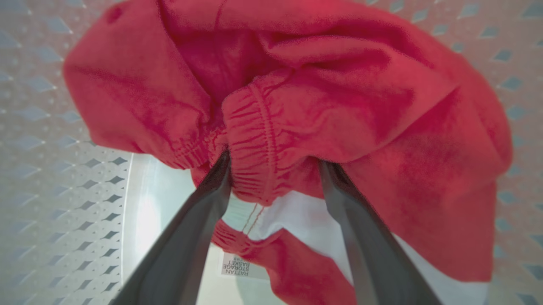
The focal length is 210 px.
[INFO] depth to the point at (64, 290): 0.091 m.
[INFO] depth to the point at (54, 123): 0.077 m.
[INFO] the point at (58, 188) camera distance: 0.084 m.
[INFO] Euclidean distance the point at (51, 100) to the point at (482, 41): 0.179 m.
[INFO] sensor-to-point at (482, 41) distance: 0.087 m.
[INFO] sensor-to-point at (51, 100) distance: 0.074 m.
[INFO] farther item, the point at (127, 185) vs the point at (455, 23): The point at (127, 185).
